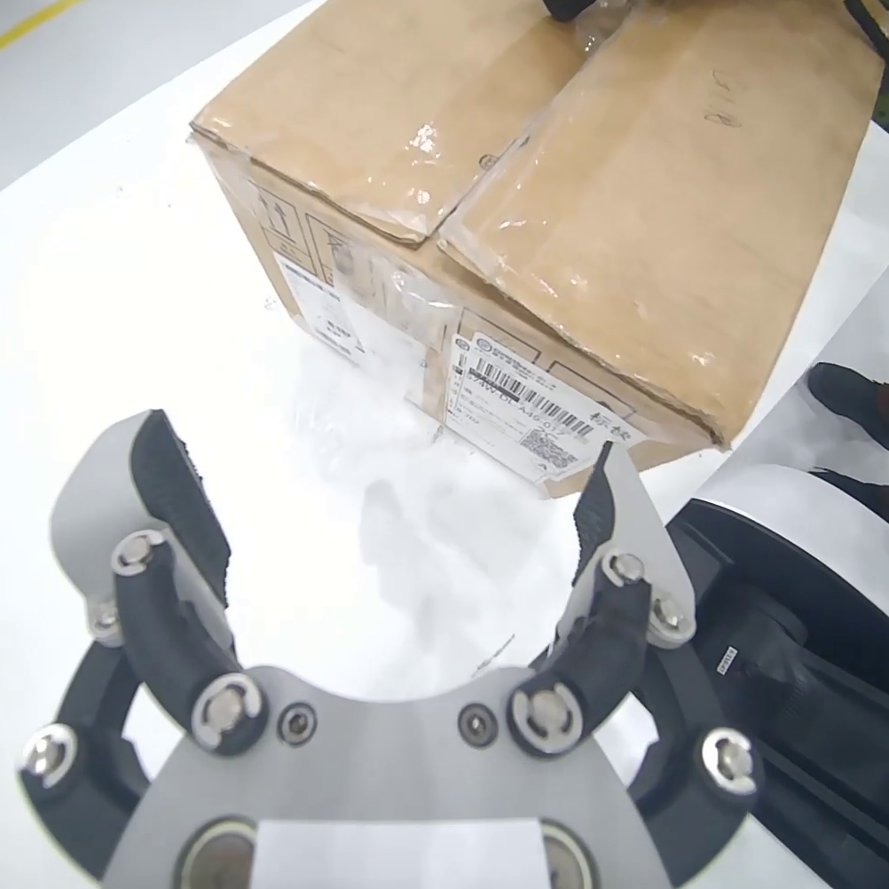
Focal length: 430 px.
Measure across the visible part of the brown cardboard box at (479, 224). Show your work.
Actual size ≈ 26.1 cm
Opposite edges: (241, 224), (830, 224)
Size in pixels = 830 - 241 = 589 px
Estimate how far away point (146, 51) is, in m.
1.297
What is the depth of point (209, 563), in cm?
9.9
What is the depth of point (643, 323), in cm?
13.9
